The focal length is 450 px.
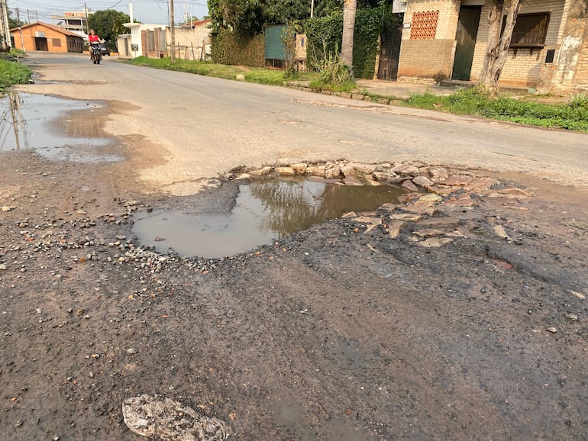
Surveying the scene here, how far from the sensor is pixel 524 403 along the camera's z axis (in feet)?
6.75

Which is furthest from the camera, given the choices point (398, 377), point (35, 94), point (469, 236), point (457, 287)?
point (35, 94)

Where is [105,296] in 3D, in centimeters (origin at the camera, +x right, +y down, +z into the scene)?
(-117, 47, 279)

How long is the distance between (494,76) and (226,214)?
12385 mm

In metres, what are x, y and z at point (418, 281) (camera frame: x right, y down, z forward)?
(0.86, 0.43, 3.13)

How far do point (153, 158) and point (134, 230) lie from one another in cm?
255

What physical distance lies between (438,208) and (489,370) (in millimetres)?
2525

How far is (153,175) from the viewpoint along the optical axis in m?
5.36

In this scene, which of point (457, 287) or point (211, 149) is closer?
point (457, 287)

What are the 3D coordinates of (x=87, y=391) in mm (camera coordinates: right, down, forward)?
(-934, 772, 2037)

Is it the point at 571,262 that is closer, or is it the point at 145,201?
the point at 571,262

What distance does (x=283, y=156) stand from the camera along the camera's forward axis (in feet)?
21.2

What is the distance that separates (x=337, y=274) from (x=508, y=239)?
1.64 m

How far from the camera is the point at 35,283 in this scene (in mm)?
2891

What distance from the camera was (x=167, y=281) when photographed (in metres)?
3.02

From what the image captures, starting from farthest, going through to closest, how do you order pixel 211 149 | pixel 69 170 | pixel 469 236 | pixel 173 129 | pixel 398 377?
pixel 173 129
pixel 211 149
pixel 69 170
pixel 469 236
pixel 398 377

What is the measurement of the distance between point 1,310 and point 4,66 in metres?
21.3

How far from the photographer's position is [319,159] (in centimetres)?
639

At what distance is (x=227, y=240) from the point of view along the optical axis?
3824 mm

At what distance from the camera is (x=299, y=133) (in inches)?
321

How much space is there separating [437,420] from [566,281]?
1.82 m

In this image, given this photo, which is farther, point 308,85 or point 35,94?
point 308,85

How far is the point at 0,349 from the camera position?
2.28 m
